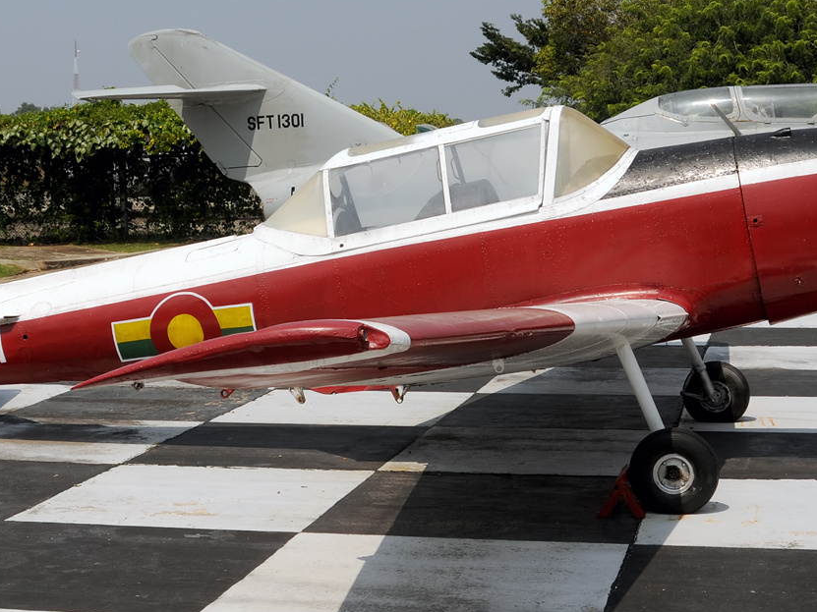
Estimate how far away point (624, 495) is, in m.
5.723
